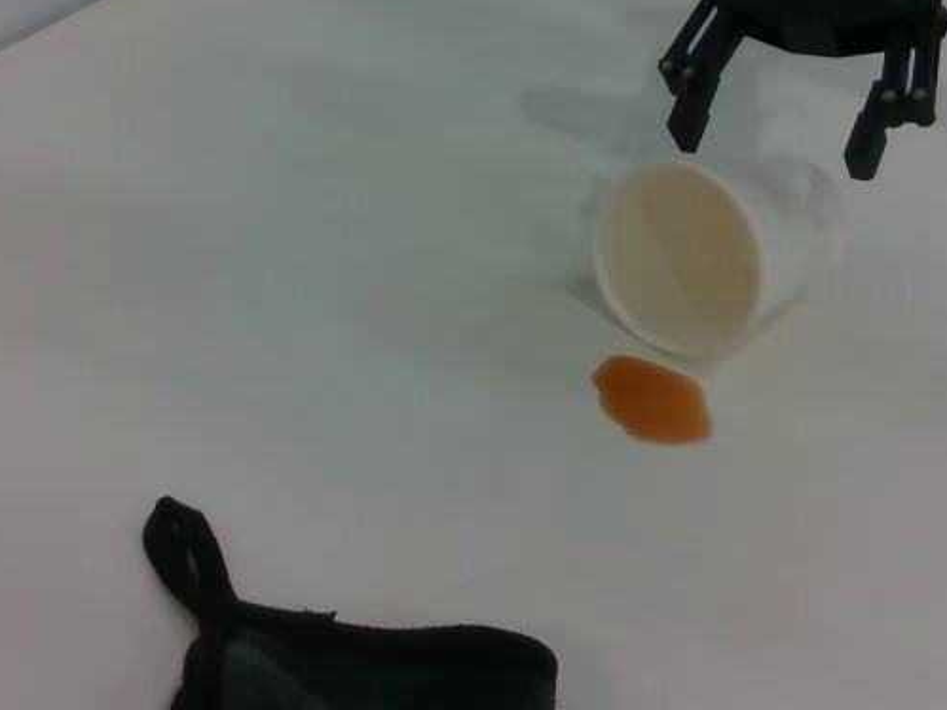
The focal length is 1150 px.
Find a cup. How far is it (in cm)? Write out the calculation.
Pixel: (701, 257)
Edge pixels: (714, 162), (720, 359)
Apparent size = √((720 - 714)² + (359 - 162)²) = 197 px
Actual size ≈ 7.2 cm
Distance from the camera = focal length · actual size / apparent size = 1150 · 7.2 / 197 = 42.0 cm
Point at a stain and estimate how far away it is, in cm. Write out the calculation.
Pixel: (653, 399)
Edge pixels: (592, 383), (711, 423)
Apparent size = √((711 - 592)² + (423 - 383)²) = 126 px
Actual size ≈ 4.2 cm
Distance from the camera = focal length · actual size / apparent size = 1150 · 4.2 / 126 = 38.3 cm
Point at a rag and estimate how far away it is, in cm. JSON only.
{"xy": [352, 663], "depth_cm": 28.1}
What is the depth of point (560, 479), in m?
0.361
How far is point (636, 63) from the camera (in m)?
0.652
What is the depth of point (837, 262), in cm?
49.0
